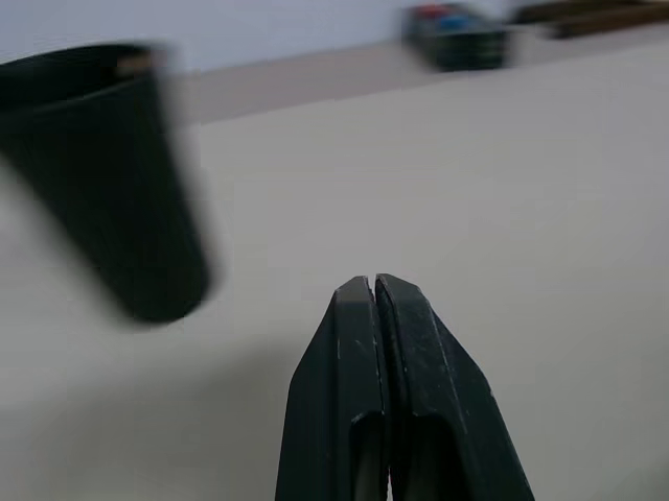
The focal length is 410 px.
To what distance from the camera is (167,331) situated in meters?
0.216

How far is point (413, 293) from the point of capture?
0.081 m

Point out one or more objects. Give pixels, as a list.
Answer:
- cup (106, 176)

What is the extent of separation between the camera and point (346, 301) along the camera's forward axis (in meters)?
0.078

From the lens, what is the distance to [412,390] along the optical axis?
6.1 centimetres

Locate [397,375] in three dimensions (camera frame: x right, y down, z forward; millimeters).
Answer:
(10, 19, 64)

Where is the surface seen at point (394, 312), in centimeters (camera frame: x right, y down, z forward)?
(1.1, 1.1, 7.5)

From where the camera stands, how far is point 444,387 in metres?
0.061

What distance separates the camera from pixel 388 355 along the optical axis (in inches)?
2.73

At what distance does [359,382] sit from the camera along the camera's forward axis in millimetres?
62

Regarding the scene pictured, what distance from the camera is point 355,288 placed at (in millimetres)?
83
